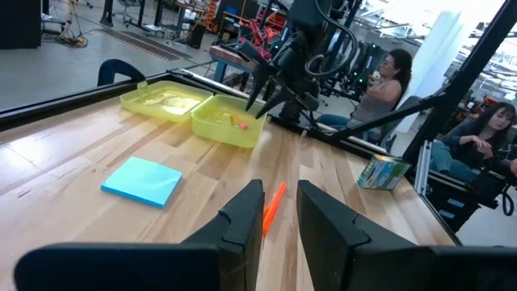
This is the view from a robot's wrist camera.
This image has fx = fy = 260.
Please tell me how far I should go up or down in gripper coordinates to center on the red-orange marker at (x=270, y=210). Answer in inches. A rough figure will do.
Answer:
6 down
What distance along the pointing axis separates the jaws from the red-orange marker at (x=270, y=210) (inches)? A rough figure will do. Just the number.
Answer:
9
